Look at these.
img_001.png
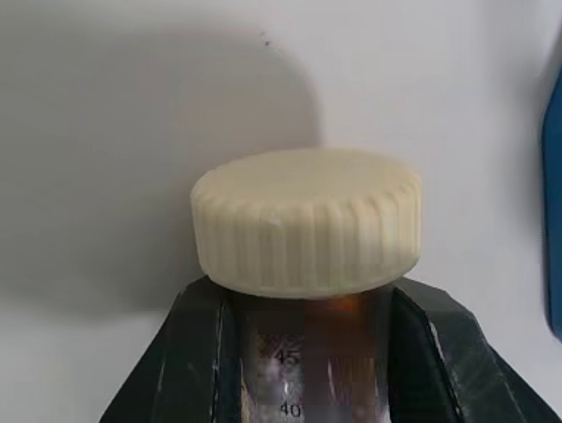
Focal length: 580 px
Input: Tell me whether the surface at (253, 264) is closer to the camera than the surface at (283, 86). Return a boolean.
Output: True
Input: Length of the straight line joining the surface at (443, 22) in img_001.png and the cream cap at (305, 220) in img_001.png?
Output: About 5.8 cm
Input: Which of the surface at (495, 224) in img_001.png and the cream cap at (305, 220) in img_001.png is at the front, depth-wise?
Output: The cream cap at (305, 220) in img_001.png
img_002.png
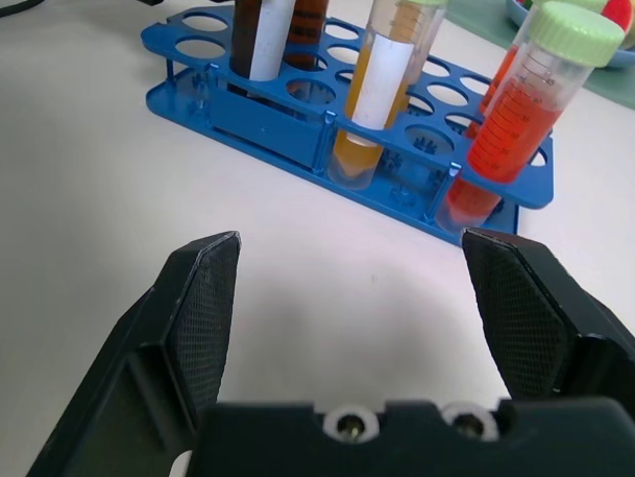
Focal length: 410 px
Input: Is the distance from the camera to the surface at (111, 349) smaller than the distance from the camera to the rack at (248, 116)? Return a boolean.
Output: True
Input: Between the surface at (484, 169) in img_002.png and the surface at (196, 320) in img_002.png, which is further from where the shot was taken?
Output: The surface at (484, 169) in img_002.png
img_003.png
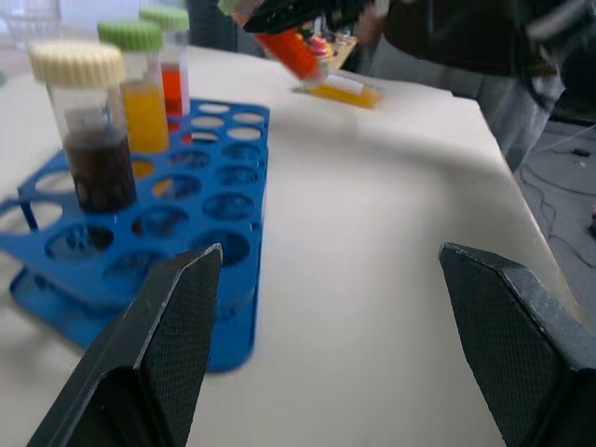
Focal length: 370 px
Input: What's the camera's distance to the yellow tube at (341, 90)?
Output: About 51.2 cm
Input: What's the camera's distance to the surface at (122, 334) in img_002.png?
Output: About 6.2 cm
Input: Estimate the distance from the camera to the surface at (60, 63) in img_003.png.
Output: About 14.1 cm
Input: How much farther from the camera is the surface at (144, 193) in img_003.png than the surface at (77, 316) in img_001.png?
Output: 10.9 cm
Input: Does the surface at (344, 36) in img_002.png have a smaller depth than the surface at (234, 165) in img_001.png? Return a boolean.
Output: False
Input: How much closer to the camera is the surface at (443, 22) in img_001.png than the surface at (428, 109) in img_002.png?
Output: 14.6 cm
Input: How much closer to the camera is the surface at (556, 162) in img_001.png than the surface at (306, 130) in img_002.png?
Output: 9.8 cm
